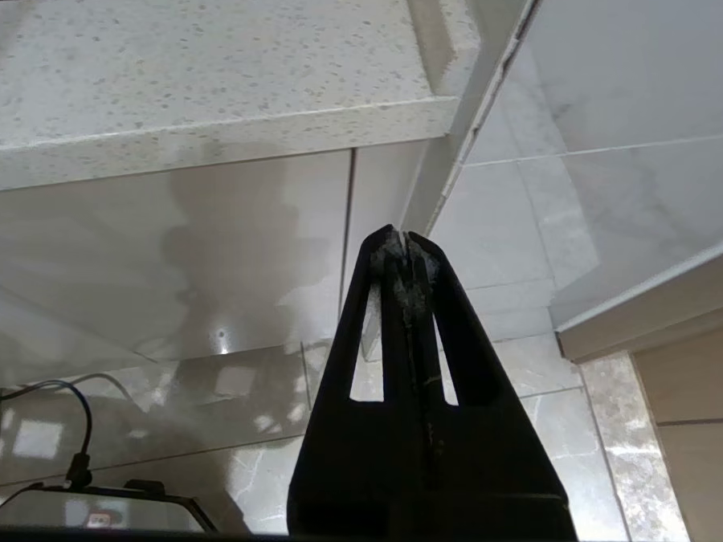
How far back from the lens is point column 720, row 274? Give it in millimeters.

692mm.

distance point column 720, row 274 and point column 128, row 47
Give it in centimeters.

It's about 74.5cm.

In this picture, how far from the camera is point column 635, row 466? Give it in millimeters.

I'd estimate 1074mm.

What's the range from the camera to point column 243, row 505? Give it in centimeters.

The depth is 96.3cm.

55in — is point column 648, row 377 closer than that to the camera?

yes

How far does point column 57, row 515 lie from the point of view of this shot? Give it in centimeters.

About 73.5cm from the camera.

